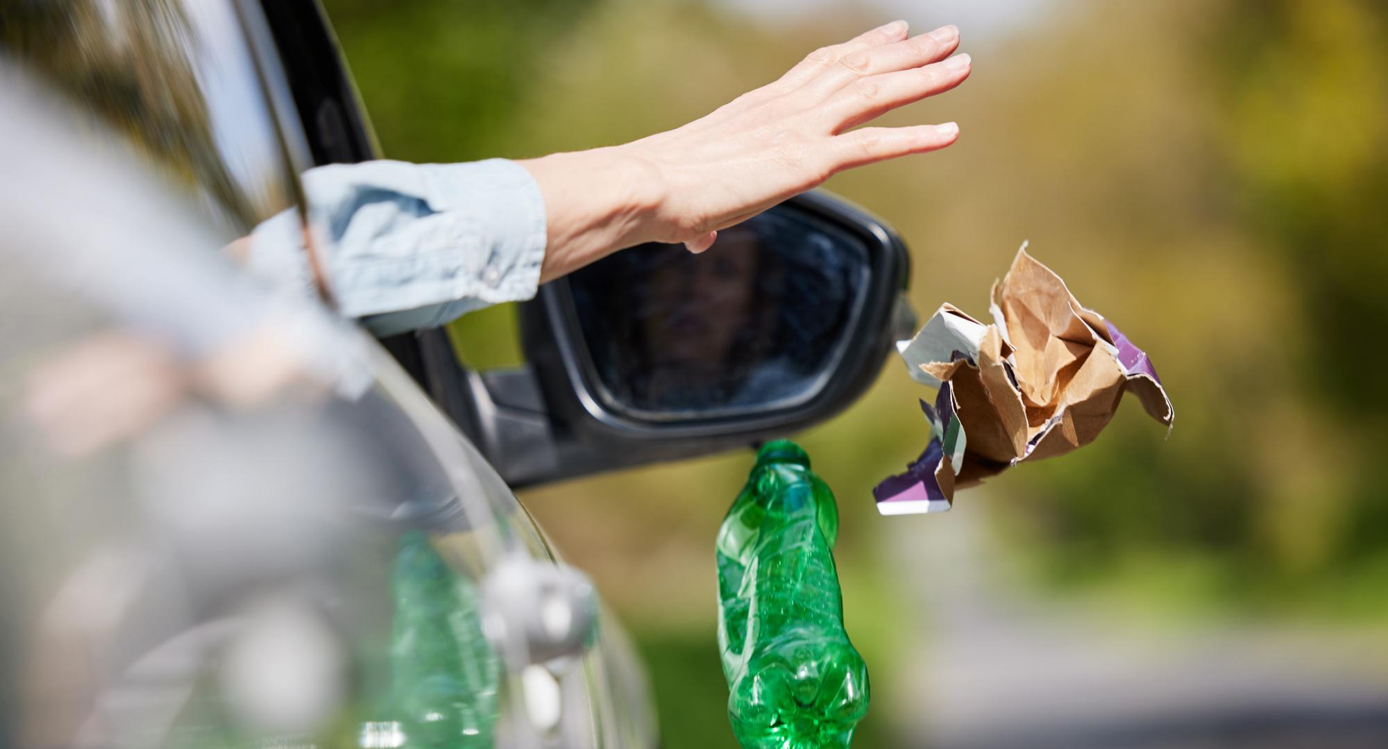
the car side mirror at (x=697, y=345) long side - 258 millimetres
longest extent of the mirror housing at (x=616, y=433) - 247 millimetres
